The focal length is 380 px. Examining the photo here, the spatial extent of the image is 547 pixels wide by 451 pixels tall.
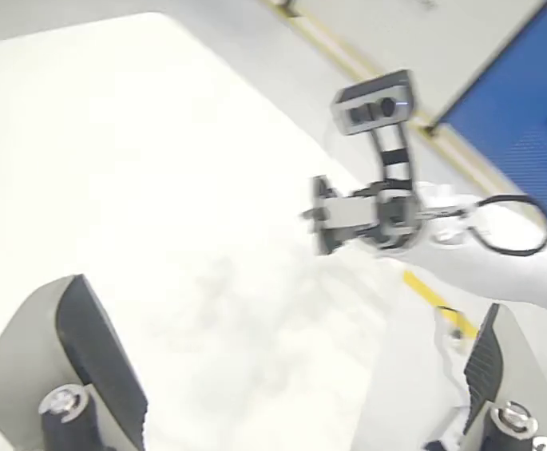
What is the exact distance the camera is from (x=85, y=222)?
39.0 cm

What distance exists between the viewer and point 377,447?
3.711 feet

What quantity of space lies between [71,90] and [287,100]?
1.856m

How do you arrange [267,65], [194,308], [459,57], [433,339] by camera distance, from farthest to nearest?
[459,57] > [267,65] > [433,339] > [194,308]

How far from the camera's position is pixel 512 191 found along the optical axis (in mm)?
2820

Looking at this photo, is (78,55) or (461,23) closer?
(78,55)

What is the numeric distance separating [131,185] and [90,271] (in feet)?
0.401

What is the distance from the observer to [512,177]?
2790mm

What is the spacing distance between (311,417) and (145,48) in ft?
1.853

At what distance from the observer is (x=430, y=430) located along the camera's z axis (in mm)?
1252

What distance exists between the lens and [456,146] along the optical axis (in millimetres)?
2875

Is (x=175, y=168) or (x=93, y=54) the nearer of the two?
(x=175, y=168)

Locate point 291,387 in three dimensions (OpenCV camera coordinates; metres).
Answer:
(0.019, 0.170, 0.382)

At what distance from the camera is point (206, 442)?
0.309m

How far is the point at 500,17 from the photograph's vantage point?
2.431 meters

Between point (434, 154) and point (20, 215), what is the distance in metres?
2.865

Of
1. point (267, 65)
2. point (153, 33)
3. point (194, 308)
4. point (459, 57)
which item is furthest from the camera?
point (459, 57)

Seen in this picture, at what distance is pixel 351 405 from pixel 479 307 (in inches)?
70.51

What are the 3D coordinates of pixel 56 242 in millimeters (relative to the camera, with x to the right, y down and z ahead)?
(-198, 16, 363)

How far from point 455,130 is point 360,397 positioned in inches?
113.00

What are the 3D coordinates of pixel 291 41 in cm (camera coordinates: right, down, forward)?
(13.0, -123.2, 276.8)

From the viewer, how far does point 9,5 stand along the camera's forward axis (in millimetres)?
1631

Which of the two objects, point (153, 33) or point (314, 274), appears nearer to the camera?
point (314, 274)
